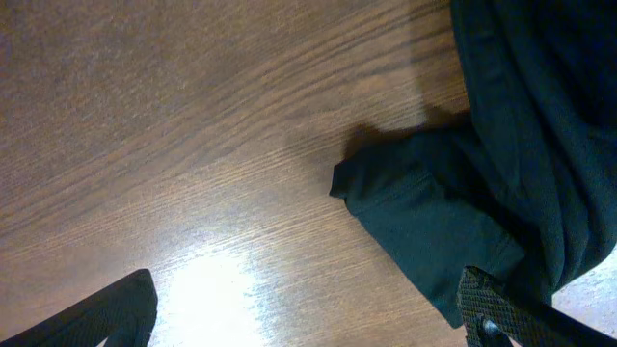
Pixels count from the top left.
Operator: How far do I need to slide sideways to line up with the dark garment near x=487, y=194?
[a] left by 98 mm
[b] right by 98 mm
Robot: [b] right by 98 mm
